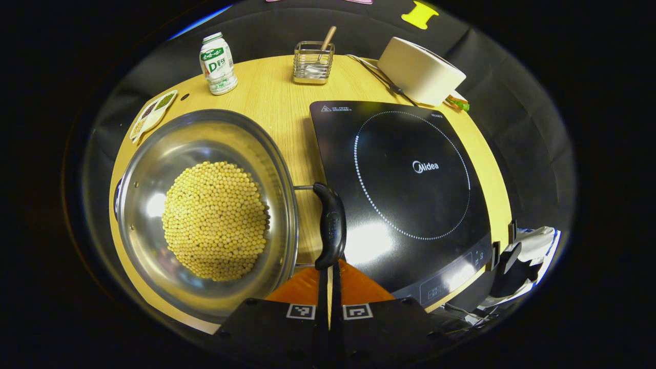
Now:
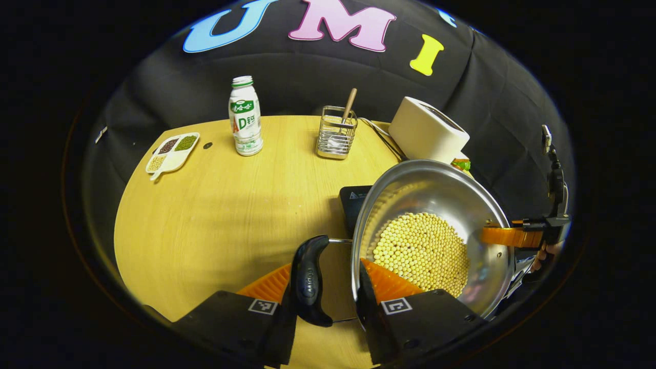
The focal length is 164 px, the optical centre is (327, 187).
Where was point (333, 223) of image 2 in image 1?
[306, 140]
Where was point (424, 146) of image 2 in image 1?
[413, 75]
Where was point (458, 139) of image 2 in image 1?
[451, 73]
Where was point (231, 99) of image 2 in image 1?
[202, 51]
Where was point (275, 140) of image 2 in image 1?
[250, 76]
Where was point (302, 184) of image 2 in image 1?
[275, 109]
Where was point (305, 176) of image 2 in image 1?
[279, 102]
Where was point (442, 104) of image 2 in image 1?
[438, 51]
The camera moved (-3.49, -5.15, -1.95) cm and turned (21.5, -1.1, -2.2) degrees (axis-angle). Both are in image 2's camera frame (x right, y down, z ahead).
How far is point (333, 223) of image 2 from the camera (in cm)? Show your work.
In image 1: (306, 140)
Lens distortion: too large to triangulate
Estimated depth ~ 26.9 cm
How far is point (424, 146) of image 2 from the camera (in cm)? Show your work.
In image 1: (413, 75)
Lens distortion: too large to triangulate
Estimated depth ~ 34.2 cm
